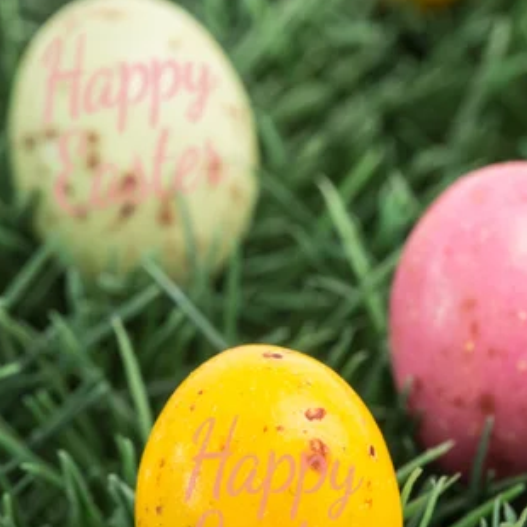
(1) Determine whether the surface at <175, 284> is positioned farther from the camera than the yellow speckled egg at pixel <269, 512>.
A. Yes B. No
Solution: A
(2) Does the gap between the lens and the cream colored egg at pixel <135, 136> exceed 40 centimetres?
A. Yes B. No
Solution: B
(3) Looking at this photo, is the surface at <509, 50> or the surface at <85, 175> farther from where the picture was taken?
A. the surface at <85, 175> B. the surface at <509, 50>
Solution: B
